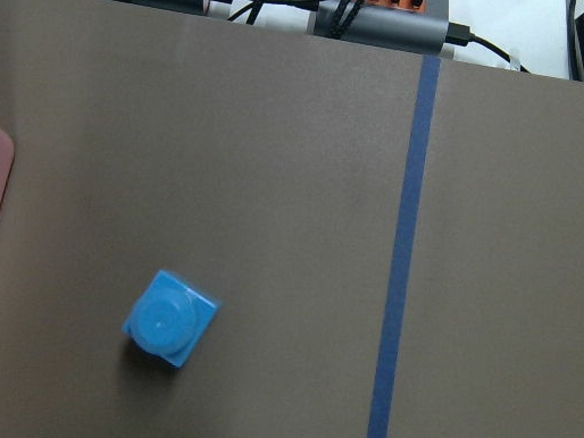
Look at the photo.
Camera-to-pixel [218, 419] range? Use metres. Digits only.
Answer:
0.264
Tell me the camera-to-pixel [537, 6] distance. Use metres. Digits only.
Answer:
0.419
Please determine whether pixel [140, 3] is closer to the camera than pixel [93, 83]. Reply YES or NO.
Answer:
NO
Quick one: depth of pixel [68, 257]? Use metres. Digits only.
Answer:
0.268
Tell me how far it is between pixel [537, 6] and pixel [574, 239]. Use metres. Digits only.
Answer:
0.227
